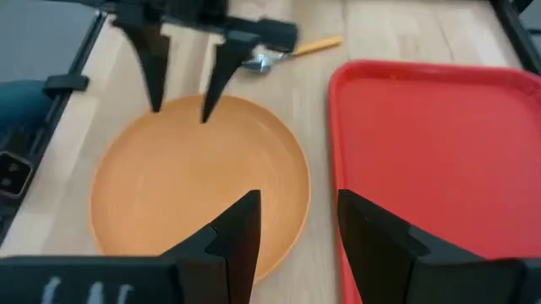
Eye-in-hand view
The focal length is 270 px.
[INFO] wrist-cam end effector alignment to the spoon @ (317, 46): right 6.3 cm, then up 6.3 cm
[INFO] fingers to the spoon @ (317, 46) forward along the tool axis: 38.1 cm
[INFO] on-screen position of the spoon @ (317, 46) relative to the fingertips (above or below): above
